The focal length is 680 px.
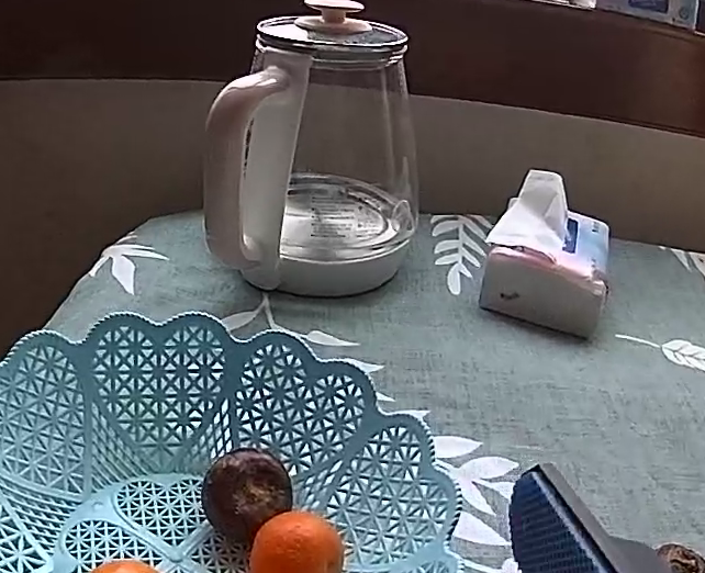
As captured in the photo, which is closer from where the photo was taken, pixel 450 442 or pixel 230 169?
pixel 450 442

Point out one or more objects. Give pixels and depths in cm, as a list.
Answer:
- pale blue lattice basket [155, 379]: 31.8 cm

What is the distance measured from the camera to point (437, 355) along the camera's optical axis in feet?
1.392

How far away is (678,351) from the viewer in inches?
18.48

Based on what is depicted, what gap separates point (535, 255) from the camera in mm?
478

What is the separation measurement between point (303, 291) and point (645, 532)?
0.956ft

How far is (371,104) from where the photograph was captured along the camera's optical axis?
468mm

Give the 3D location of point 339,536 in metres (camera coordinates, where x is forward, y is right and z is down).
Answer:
(0.257, -0.003, 0.099)

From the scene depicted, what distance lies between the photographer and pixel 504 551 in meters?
0.295

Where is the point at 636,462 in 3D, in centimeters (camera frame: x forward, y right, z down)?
(35.7, 16.7, 9.9)

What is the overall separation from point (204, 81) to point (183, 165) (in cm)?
9.4

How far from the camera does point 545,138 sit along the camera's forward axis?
69.1cm

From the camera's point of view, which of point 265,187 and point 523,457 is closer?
point 523,457

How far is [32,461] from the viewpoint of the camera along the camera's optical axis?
0.268 m

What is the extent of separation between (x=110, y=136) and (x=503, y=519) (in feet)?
1.880

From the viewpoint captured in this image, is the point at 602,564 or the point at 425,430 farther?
the point at 425,430

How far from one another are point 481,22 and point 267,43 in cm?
29.7

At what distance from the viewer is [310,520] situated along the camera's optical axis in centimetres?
25.2
